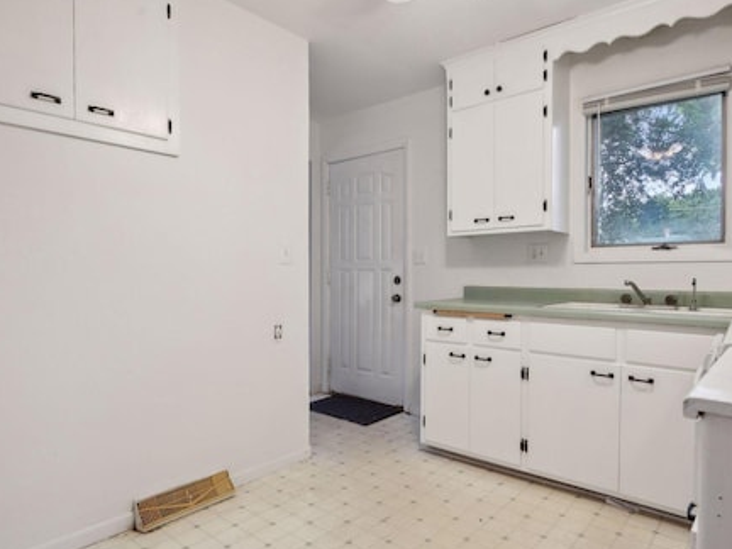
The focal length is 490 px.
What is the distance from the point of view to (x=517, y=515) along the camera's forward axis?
213 cm

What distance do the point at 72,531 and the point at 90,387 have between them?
0.56 meters

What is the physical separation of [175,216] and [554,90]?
209 cm

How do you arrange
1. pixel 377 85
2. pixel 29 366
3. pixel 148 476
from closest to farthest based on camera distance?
pixel 29 366
pixel 148 476
pixel 377 85

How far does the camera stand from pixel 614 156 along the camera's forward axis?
110 inches

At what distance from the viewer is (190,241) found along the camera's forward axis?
89.0 inches

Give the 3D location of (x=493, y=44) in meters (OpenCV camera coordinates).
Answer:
(0.73, -1.30, 2.85)

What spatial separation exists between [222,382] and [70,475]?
0.74 m

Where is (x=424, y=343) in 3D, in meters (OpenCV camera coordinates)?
(0.34, 0.41, 2.88)

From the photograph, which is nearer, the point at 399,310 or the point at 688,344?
the point at 688,344

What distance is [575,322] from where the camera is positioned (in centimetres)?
232

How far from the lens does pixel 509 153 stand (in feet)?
9.19

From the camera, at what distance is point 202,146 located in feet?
7.62

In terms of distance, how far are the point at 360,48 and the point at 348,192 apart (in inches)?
53.5

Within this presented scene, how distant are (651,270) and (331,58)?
87.1 inches

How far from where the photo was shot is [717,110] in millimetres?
2480

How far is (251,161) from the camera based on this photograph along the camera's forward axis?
2.54 metres

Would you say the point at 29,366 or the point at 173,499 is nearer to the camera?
the point at 29,366

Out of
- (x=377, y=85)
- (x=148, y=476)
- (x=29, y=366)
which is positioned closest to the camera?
(x=29, y=366)

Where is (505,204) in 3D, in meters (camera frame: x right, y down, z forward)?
(0.79, -0.39, 2.81)

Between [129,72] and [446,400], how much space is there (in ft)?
7.35

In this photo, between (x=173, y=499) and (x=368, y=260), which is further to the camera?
(x=368, y=260)

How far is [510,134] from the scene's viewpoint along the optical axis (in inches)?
110
